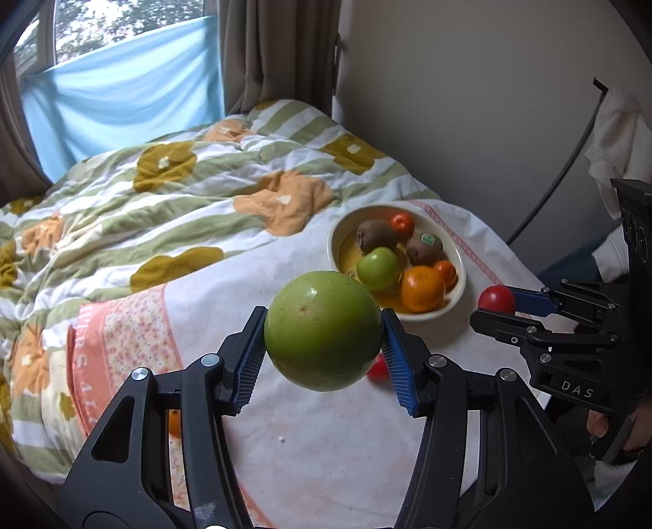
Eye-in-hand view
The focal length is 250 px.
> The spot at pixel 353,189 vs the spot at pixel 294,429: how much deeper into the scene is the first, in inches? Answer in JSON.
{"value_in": 21.4}
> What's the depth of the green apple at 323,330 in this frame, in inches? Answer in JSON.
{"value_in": 3.2}
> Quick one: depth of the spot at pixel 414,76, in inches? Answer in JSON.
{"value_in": 31.6}
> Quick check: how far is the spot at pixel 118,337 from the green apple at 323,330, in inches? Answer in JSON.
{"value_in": 12.2}
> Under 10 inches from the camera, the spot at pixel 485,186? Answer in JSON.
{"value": false}
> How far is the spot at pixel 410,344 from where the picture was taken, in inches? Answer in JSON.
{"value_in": 3.3}
